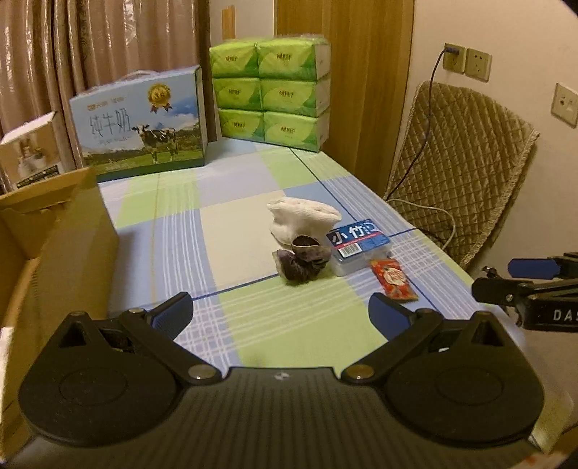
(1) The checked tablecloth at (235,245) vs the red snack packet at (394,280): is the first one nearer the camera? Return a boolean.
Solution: False
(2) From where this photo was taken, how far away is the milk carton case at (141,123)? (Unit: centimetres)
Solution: 44.7 centimetres.
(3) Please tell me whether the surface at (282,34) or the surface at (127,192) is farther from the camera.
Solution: The surface at (282,34).
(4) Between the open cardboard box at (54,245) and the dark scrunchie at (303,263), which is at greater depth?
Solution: The dark scrunchie.
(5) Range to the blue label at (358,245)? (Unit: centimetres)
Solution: 31.8 centimetres.
